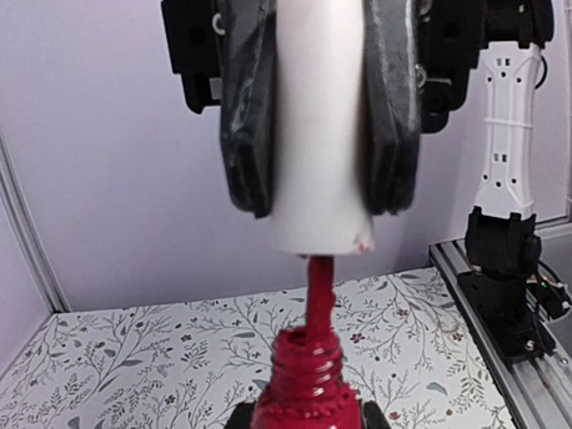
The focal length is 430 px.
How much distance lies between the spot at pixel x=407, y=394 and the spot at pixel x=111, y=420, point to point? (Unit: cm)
35.3
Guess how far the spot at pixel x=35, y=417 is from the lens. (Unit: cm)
46.6
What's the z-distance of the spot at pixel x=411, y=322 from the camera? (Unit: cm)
53.6
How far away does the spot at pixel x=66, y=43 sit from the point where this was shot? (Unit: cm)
60.3
